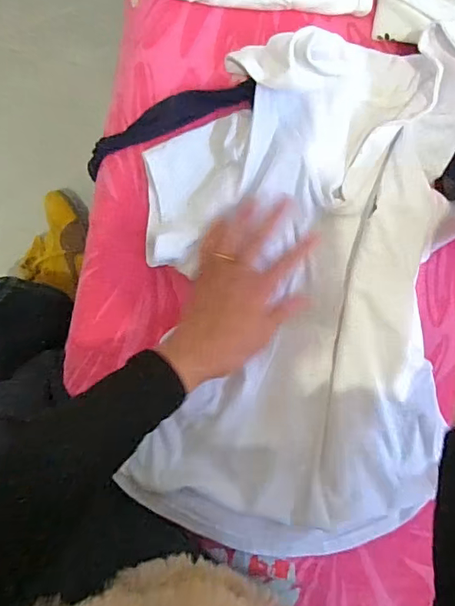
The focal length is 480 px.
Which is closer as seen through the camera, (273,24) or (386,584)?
(273,24)

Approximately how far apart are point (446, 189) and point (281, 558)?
39.7cm

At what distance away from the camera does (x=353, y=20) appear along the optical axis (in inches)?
17.81

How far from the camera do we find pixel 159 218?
466 millimetres

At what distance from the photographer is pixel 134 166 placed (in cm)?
47.5

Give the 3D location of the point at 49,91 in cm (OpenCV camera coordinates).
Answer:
(-37.4, -44.4, 97.4)

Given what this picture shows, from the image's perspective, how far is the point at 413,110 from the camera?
0.432 m

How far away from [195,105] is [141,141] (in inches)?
2.64

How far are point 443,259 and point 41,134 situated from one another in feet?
2.815

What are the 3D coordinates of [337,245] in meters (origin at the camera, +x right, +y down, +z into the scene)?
(0.111, -0.058, 0.470)

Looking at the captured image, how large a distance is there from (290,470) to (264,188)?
0.270 m

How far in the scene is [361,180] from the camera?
1.519ft

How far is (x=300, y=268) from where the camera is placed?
1.548ft

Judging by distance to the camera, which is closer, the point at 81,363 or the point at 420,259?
the point at 420,259

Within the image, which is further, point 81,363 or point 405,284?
point 81,363

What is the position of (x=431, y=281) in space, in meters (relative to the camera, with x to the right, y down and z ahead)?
(0.212, -0.024, 0.486)

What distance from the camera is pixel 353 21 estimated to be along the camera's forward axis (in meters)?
0.453

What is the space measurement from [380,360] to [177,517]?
0.802ft

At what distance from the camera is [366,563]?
1.652 ft

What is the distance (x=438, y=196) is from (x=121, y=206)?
30.8 cm

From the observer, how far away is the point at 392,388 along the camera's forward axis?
1.545 ft
